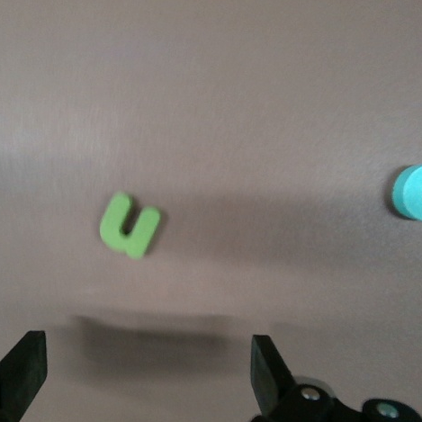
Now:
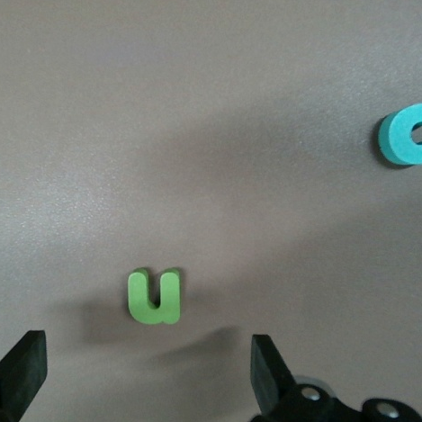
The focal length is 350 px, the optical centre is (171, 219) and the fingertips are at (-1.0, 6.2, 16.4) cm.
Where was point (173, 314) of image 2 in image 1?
[139, 246]
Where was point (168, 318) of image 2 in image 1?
[132, 249]
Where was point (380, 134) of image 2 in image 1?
[396, 182]
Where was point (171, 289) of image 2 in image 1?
[147, 225]
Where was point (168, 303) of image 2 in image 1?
[138, 236]
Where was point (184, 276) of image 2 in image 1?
[166, 221]
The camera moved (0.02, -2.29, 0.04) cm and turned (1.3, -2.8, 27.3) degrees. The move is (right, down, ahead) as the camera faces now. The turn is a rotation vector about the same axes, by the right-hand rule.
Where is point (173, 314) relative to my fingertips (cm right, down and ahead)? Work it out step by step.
In image 1: (139, 246)
Lens distortion: small
Without the rotation = (139, 246) rotated by (-1.3, 2.8, -27.3) degrees = (173, 261)
Shift in y = 261 - 314 = -53 px
Pixels from centre = 261 - 219 = 42 px
Depth = (focal length · move down - pixels from centre · move ahead) / shift = (350 · (-2.29) - 42 · 0.04) / (-53) = (-801.5 - 1.68) / (-53) = -803.18 / (-53) = 15.2 cm
Right of the camera = (x - centre x) · depth / focal length = (173 - 171) · 15.2 / 350 = 0.1 cm
Down from the camera = (y - centre y) · depth / focal length = (314 - 219) · 15.2 / 350 = 4.1 cm
Offset = (right, down, depth) - fingertips = (0.1, 4.1, 15.2) - (-1.0, 6.2, 16.4) = (1.1, -2.1, -1.2) cm
Between the fingers? no
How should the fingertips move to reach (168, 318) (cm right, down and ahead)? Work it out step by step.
In image 1: (132, 249)
Lens distortion: small
Without the rotation = (132, 249) rotated by (-1.3, 2.8, -27.3) degrees = (168, 267)
Shift in y = 267 - 318 = -51 px
Pixels from centre = 267 - 219 = 48 px
Depth = (focal length · move down - pixels from centre · move ahead) / shift = (350 · (-2.29) - 48 · 0.04) / (-51) = (-801.5 - 1.92) / (-51) = -803.42 / (-51) = 15.8 cm
Right of the camera = (x - centre x) · depth / focal length = (168 - 171) · 15.8 / 350 = -0.1 cm
Down from the camera = (y - centre y) · depth / focal length = (318 - 219) · 15.8 / 350 = 4.5 cm
Offset = (right, down, depth) - fingertips = (-0.1, 4.5, 15.8) - (-1.0, 6.2, 16.4) = (0.9, -1.7, -0.6) cm
Between the fingers? maybe
